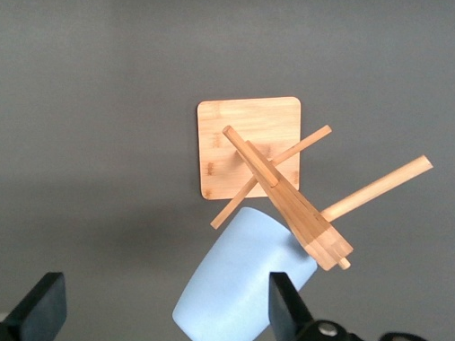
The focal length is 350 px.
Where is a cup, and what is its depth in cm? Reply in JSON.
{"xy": [243, 290], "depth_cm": 25.3}
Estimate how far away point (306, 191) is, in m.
0.588
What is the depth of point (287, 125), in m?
0.551
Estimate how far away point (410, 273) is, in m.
0.622
